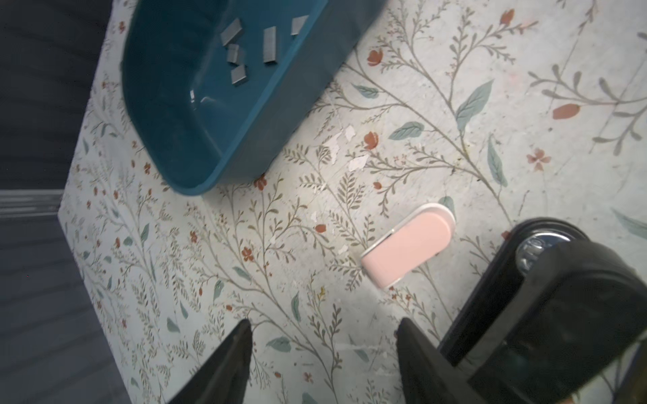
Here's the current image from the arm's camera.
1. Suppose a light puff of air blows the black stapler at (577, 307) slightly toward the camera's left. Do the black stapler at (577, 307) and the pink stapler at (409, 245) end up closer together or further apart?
closer together
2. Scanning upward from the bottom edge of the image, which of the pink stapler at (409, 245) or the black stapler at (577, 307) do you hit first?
the black stapler
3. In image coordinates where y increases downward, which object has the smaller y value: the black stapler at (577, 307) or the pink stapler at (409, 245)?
the pink stapler
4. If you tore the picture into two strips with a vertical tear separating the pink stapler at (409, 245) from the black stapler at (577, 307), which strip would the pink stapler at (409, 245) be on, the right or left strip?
left
